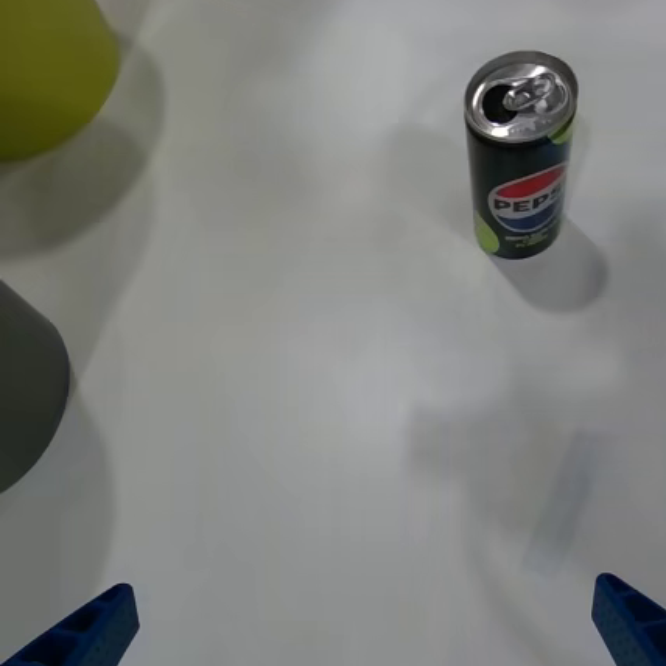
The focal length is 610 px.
- Please, the length of the can at pixel (520, 122) in centimeters?
- ~10.9 cm.
- the can at pixel (520, 122) how wide
Give it in centimeters.
- ~4.8 cm.
- How far away from the viewer does the can at pixel (520, 122) sit in centimeters?
- ~28.1 cm.
